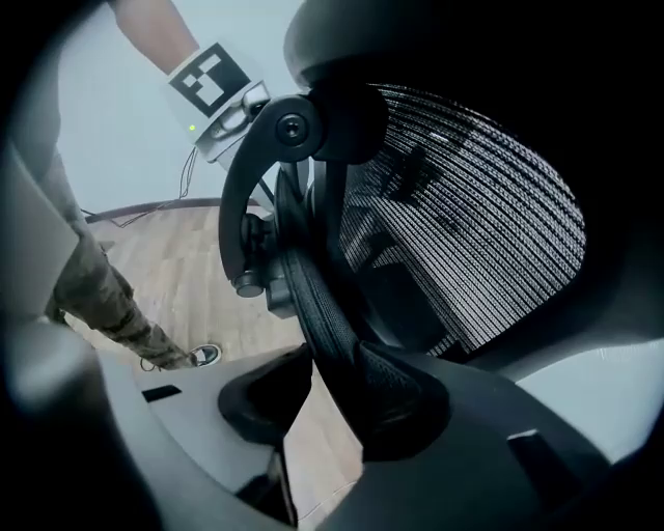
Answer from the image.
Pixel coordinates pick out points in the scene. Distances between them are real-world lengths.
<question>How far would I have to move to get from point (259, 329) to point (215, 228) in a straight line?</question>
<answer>0.968 m</answer>
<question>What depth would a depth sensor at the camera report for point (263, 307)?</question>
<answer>0.914 m</answer>
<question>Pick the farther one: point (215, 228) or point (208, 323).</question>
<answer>point (215, 228)</answer>
